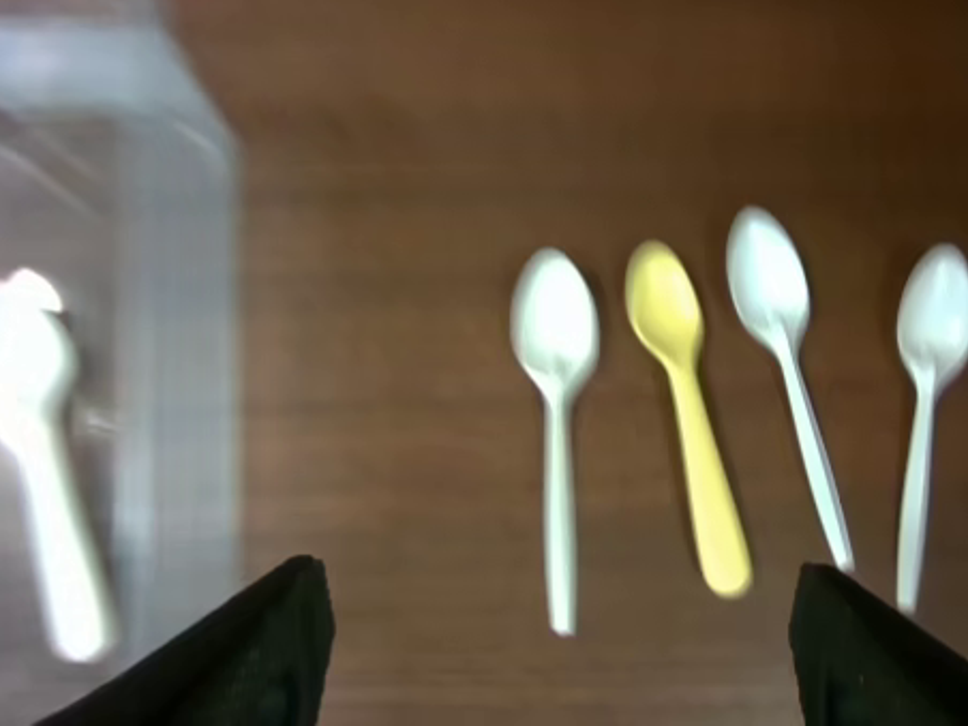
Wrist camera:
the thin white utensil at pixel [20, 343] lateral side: Left
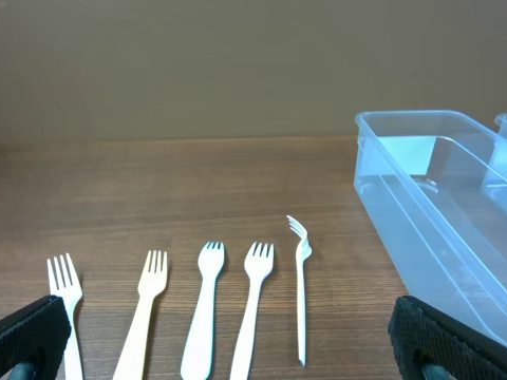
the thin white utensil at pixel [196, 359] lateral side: Left
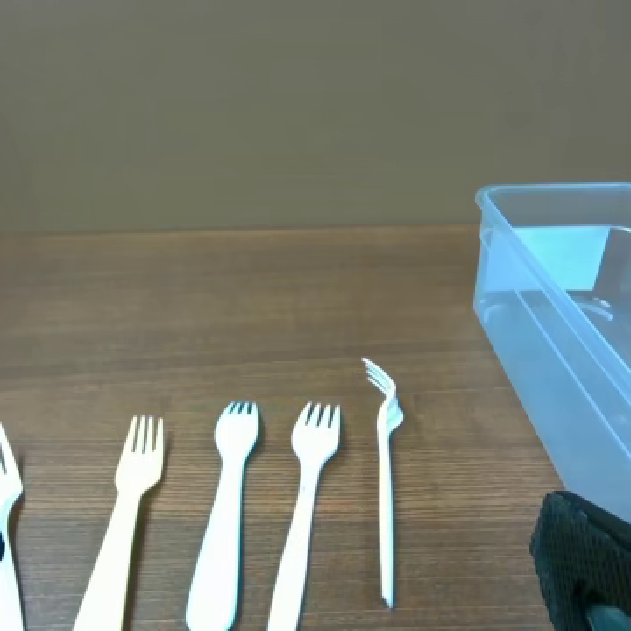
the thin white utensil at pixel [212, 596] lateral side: Left
